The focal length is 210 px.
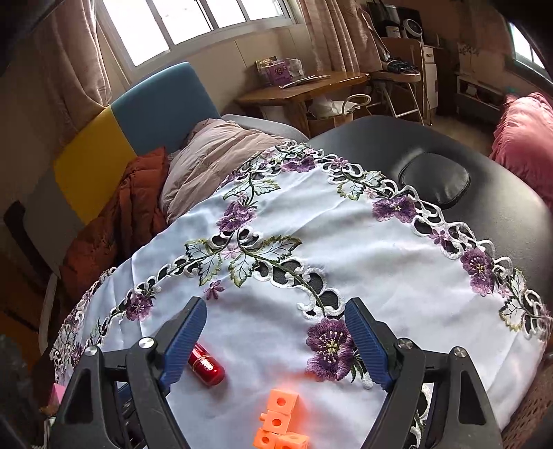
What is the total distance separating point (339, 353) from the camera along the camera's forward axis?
0.164m

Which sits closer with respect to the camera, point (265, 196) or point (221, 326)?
point (221, 326)

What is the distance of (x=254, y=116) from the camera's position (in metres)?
1.011

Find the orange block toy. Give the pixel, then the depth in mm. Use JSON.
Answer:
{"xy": [280, 418], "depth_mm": 126}

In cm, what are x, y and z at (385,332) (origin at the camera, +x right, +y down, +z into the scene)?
(4.9, 4.0, 8.0)

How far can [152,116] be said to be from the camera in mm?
625

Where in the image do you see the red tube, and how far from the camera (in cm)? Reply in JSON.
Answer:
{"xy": [207, 366], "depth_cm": 17.2}

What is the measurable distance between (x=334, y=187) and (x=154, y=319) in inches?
12.73

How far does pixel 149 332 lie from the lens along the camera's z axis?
0.235 metres

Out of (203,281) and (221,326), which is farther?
(203,281)

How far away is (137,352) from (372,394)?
6.85 inches

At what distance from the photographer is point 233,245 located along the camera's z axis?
28.8 cm

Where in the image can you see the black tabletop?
(501,214)

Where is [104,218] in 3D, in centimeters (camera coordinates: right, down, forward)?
(-60.2, -8.2, 56.7)

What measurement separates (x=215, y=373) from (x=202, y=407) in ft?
0.165

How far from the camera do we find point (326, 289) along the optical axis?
20.9 cm

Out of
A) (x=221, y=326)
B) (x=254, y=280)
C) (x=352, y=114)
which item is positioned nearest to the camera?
(x=221, y=326)

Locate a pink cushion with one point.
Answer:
(522, 138)

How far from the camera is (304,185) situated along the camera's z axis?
12.66 inches

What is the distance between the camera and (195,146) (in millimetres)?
528

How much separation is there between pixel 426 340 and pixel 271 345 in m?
0.149
